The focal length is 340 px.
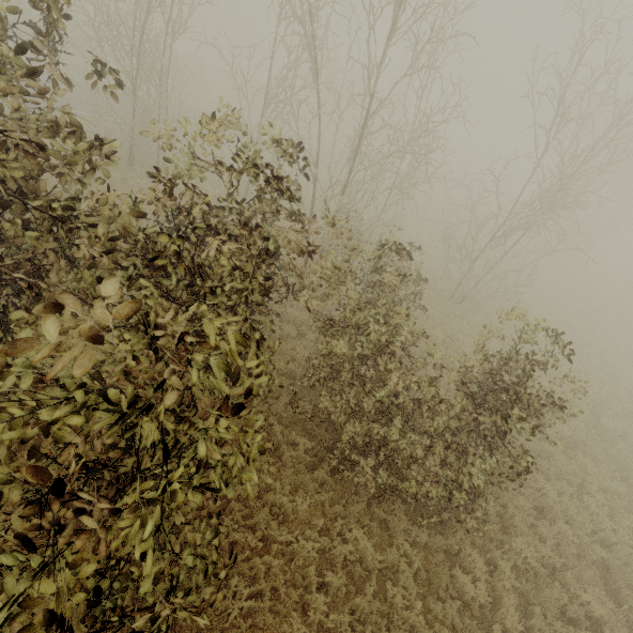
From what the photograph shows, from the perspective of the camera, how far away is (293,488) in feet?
24.7

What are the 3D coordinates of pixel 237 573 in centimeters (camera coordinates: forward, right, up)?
(608, -139, -458)

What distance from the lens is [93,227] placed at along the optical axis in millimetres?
3923

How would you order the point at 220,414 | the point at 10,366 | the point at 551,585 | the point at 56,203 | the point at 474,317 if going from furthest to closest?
the point at 474,317 → the point at 551,585 → the point at 56,203 → the point at 10,366 → the point at 220,414

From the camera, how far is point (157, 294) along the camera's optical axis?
3.57m

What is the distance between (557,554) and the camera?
7457 millimetres

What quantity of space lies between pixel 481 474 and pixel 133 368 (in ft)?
20.2

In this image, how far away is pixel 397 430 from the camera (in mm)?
6774

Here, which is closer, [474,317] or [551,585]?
[551,585]

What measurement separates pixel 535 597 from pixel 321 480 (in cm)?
515

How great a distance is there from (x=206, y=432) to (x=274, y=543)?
238 inches

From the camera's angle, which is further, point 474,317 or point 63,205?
point 474,317

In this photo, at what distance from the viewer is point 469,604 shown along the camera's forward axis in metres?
6.85

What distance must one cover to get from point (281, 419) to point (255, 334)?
4803 millimetres

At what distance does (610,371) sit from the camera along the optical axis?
16132 millimetres

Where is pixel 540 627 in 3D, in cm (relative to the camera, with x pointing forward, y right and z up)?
(670, 452, -627)

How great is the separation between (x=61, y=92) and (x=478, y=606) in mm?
10853

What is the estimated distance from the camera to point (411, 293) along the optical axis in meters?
9.61

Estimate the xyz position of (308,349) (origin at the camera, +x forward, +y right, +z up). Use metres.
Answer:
(10.13, -0.22, -0.98)

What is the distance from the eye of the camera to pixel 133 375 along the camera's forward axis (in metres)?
3.18

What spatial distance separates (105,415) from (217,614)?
18.6 feet

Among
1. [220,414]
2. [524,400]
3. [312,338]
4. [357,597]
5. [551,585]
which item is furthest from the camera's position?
[312,338]

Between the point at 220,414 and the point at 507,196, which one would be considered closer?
the point at 220,414
